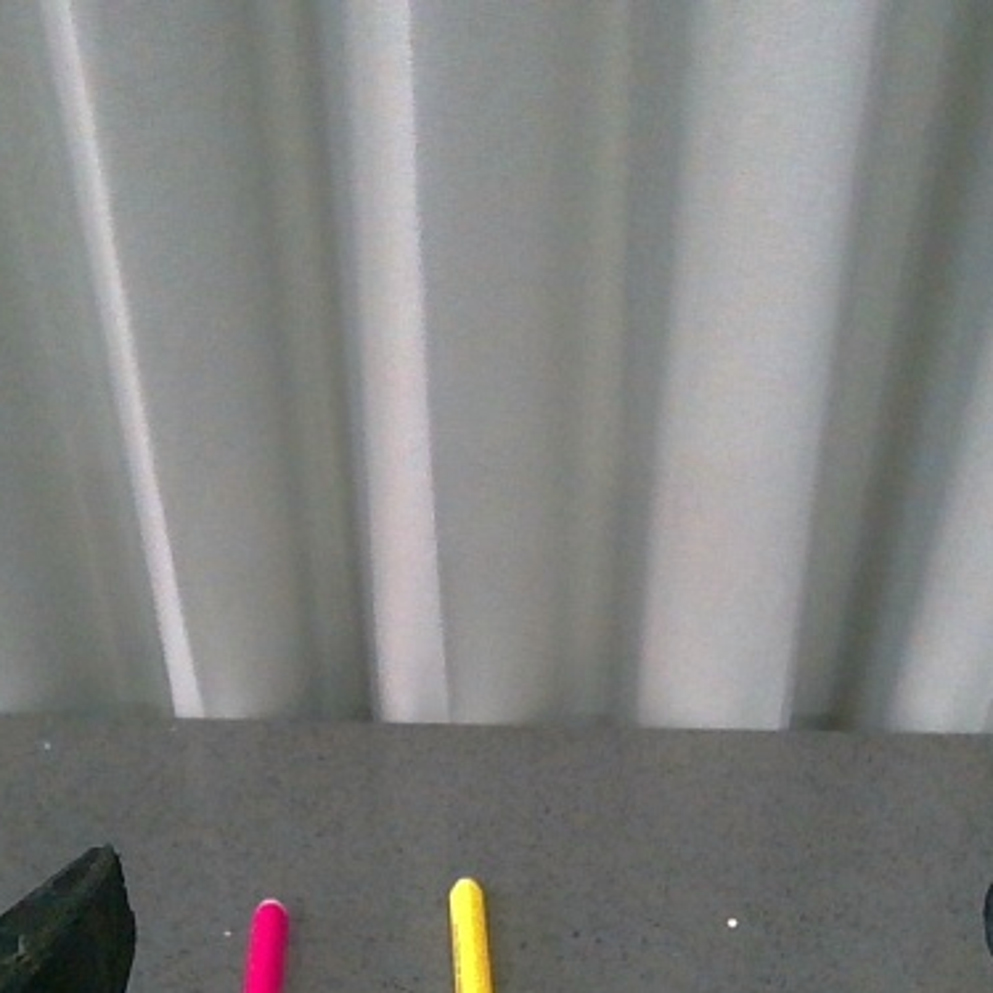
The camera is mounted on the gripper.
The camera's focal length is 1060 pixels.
### distance gripper fingertips→the pink pen?
[a] 15.7 in
[b] 25.0 in
[a] 15.7 in

